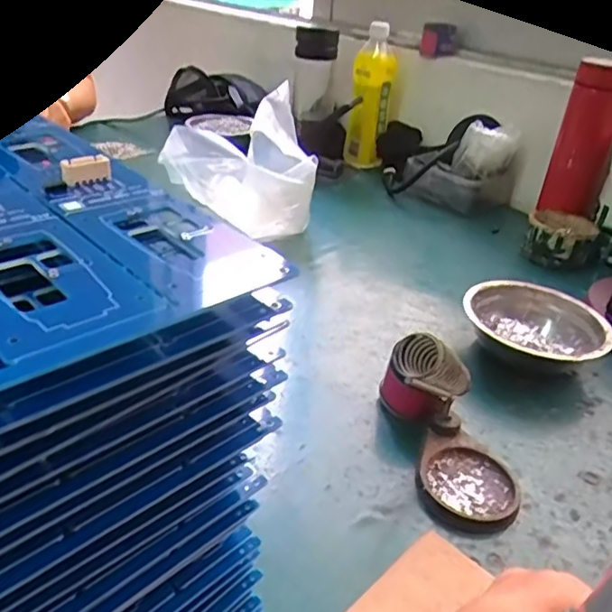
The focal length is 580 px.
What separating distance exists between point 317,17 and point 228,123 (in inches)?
10.94

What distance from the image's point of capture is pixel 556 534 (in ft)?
1.213

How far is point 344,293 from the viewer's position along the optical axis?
0.594 metres

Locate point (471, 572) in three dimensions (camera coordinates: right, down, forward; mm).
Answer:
(97, 156, 340)

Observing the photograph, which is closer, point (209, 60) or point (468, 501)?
point (468, 501)

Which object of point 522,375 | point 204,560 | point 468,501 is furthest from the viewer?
point 522,375

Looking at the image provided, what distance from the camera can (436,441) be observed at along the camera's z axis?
42.2cm

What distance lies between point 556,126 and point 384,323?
39.7cm

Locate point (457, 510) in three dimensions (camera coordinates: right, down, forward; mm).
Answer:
(98, 133, 377)

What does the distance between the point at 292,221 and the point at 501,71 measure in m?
0.365

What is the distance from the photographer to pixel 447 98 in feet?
3.012

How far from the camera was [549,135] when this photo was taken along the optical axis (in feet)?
2.495

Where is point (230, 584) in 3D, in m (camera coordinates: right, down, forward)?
(-0.033, 0.121, 0.252)

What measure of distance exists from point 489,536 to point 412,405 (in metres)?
0.112

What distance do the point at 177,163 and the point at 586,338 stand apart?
0.510 meters

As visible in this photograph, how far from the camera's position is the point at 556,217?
0.670 m

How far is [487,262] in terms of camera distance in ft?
2.340

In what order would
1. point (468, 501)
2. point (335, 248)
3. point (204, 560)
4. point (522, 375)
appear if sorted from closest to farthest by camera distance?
point (204, 560), point (468, 501), point (522, 375), point (335, 248)

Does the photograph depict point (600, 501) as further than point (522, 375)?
No

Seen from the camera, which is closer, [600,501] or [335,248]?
[600,501]

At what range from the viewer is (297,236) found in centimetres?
71.1

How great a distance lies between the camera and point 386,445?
1.409ft

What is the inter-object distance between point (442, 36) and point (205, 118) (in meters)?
0.401
